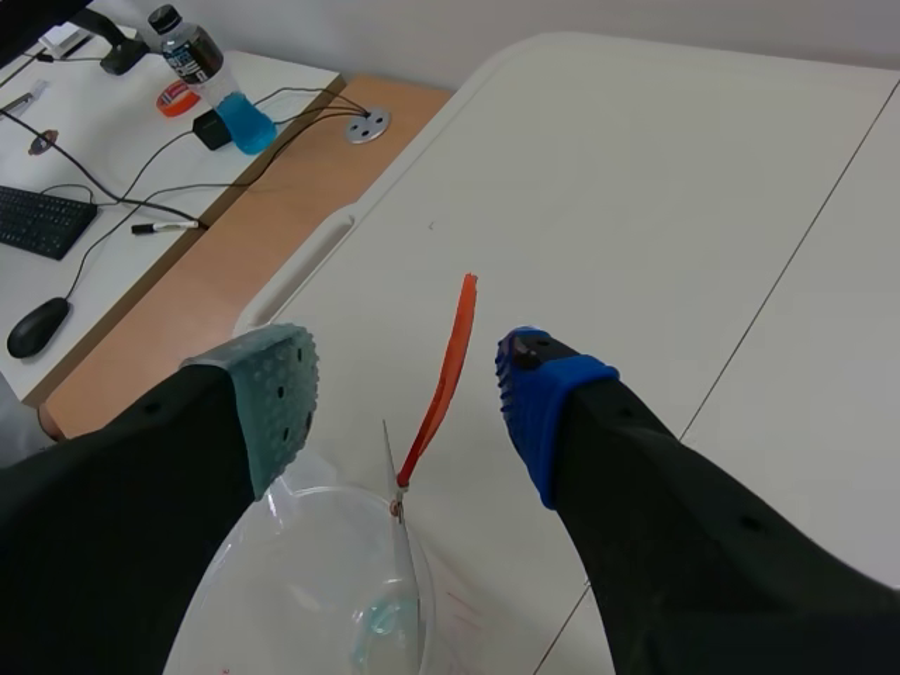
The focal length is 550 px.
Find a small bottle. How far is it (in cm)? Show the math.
Location: (191, 52)
Endpoints: (194, 91), (227, 66)
Size in pixels = sqrt((227 - 194)**2 + (91 - 66)**2) = 41 px
Physical size ~ 6.0 cm
Distance from the camera = focal length * physical size / size in pixels = 550 * 6.0 / 41 = 80.5 cm
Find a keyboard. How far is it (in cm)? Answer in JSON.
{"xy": [38, 224], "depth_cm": 95.8}
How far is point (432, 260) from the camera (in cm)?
36.4
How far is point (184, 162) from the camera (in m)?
0.929
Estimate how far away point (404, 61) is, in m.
0.817
